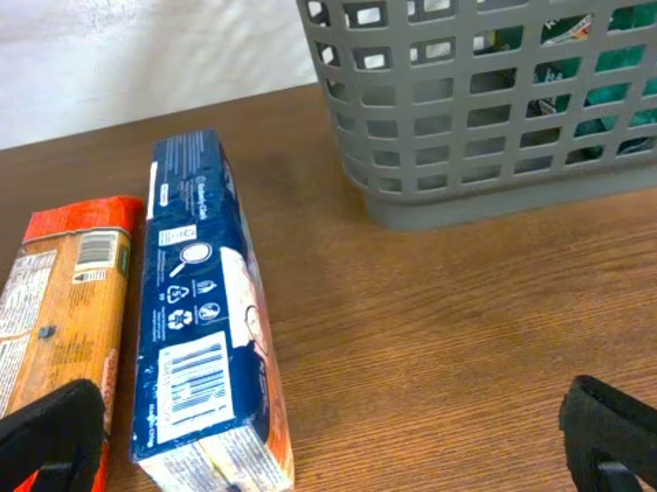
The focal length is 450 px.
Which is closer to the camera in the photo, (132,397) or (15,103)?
(132,397)

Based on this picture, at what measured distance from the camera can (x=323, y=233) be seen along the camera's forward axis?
364 millimetres

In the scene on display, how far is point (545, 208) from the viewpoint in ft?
1.120

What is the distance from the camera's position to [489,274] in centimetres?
30.4

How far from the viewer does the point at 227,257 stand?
9.86 inches

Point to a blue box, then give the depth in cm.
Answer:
(197, 343), 20.6 cm

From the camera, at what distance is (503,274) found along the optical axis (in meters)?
0.302

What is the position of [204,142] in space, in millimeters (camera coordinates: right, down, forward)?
(-97, -81, 355)

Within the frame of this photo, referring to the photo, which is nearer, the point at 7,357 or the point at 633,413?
the point at 633,413

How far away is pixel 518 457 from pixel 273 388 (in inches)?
5.00

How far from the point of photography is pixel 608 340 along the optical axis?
252 mm

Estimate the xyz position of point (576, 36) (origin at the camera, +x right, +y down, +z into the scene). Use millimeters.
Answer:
(133, -113, 231)

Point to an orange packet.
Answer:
(59, 301)

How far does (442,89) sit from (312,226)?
6.39 inches

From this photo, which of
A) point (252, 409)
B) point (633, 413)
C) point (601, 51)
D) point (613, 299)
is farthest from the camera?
point (613, 299)

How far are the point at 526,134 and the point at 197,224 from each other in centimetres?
21.7

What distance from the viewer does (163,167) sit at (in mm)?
333

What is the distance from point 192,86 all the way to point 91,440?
1.876 feet

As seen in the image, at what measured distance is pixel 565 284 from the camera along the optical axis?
0.286 m
